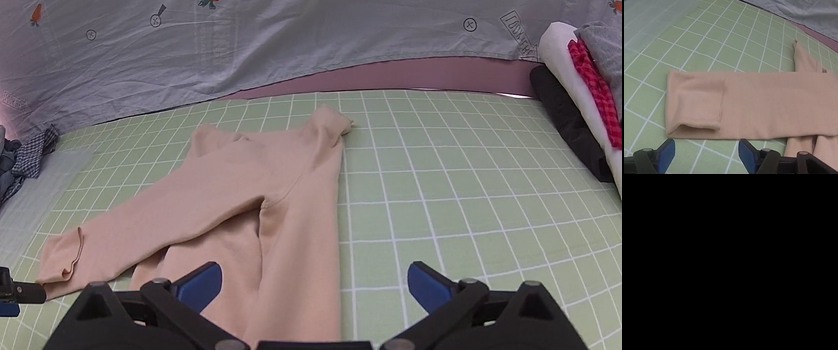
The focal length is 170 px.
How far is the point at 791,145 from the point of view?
21.7 cm

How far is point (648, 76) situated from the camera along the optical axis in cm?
23.0

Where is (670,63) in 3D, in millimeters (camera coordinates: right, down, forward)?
(-93, -37, 253)

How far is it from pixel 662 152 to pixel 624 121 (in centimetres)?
12.6

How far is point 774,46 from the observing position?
1.173 ft

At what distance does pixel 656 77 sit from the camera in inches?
9.14

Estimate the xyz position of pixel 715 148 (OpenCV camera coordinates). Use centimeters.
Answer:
(-1.8, 7.5, 19.9)

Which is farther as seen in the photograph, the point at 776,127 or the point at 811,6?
the point at 811,6

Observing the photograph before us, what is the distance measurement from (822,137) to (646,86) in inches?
10.57

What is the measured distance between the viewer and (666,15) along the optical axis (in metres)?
0.324

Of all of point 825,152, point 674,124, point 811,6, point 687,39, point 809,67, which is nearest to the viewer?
point 674,124

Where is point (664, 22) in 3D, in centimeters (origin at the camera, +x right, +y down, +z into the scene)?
(-12.8, -13.2, 30.8)

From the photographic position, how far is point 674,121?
0.190 m

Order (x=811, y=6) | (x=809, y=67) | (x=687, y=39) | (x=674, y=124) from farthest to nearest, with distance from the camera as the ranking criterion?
(x=811, y=6)
(x=809, y=67)
(x=687, y=39)
(x=674, y=124)

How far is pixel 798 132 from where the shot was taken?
0.740 ft

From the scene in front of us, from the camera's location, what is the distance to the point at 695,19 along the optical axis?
1.113ft

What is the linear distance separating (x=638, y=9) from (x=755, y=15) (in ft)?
0.939

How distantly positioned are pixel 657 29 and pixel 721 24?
13.6 cm

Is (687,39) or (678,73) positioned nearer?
(678,73)

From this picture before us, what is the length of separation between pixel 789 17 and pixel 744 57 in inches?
9.84

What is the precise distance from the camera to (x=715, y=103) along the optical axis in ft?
0.768

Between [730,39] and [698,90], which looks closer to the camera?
[698,90]

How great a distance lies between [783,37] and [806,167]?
0.369m
